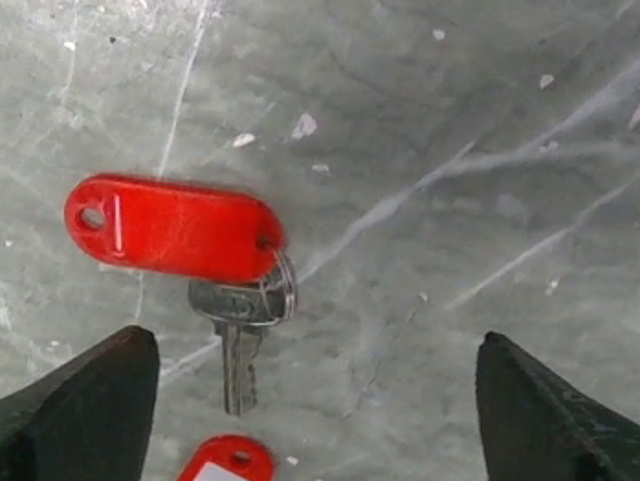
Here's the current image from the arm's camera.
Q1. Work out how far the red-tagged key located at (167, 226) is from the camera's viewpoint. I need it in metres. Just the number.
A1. 0.175

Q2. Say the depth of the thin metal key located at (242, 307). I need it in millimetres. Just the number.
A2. 189

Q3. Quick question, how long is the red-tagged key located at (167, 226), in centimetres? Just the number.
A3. 4.9

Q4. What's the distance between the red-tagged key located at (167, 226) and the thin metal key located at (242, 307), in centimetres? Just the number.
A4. 2.8

